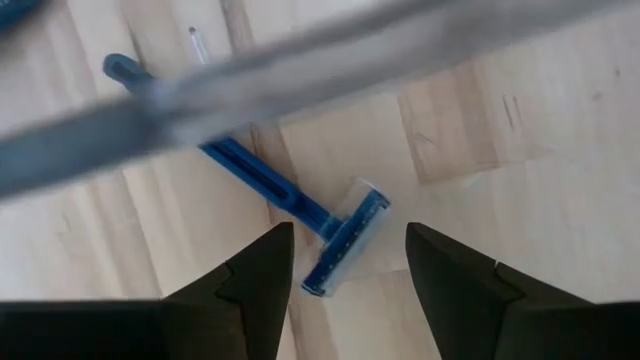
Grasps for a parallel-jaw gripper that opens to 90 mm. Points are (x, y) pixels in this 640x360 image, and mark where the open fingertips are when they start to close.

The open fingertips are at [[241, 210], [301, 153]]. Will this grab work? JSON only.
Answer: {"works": true}

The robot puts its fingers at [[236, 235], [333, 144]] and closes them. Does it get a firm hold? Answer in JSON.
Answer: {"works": true}

